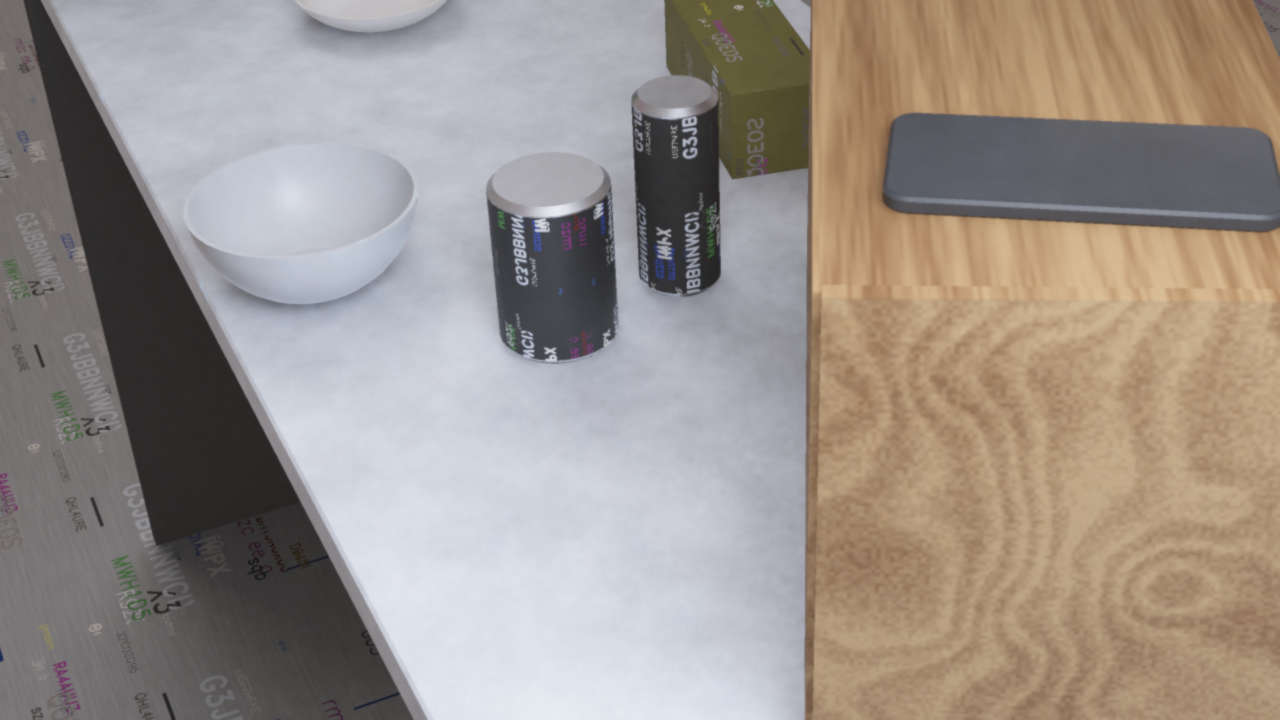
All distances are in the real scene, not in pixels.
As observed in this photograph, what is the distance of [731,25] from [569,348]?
0.356 meters

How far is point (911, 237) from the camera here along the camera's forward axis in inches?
29.56

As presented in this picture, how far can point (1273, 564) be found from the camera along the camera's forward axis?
0.774 m

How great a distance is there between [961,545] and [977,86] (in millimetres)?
217

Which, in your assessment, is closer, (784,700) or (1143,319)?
(1143,319)

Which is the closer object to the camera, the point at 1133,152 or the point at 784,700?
the point at 1133,152

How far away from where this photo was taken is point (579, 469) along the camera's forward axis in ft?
3.463

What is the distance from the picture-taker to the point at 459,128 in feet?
4.594

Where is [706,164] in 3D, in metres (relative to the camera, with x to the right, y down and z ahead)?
(0.041, -0.119, 1.147)

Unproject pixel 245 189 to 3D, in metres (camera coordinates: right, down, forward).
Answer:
(-0.263, -0.114, 1.253)

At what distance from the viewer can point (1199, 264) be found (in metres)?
0.726

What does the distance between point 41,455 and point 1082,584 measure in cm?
171.8

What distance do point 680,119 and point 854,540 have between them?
408 millimetres

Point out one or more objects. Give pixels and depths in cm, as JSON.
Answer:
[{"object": "phone", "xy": [1083, 172], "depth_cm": 77.2}, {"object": "can", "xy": [553, 256], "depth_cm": 109.4}]

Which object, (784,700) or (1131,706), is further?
(784,700)

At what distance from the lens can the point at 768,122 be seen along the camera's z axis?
1301 millimetres

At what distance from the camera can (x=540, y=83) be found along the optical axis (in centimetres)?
145.7

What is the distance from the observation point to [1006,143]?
2.608 ft
